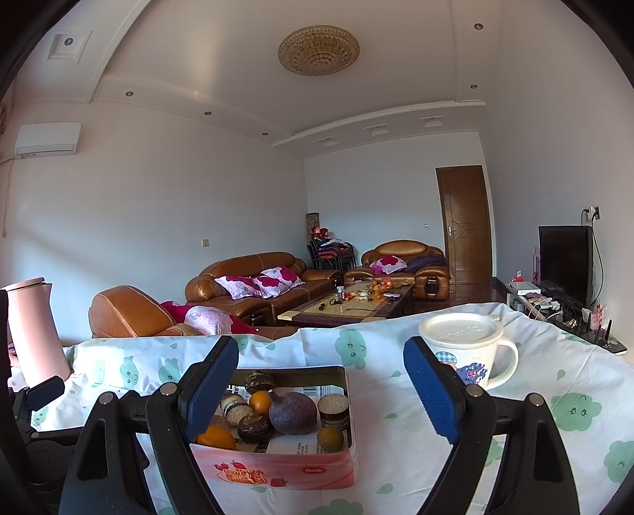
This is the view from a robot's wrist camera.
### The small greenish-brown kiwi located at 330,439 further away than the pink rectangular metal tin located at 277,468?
Yes.

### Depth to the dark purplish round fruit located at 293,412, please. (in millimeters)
207 millimeters from the camera.

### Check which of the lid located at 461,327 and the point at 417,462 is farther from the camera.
It's the lid located at 461,327.

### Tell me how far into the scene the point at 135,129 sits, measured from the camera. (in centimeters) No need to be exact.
Roughly 179 centimeters.

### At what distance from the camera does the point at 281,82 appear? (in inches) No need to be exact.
Looks like 86 inches.

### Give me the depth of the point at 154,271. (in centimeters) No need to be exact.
Roughly 218 centimeters.

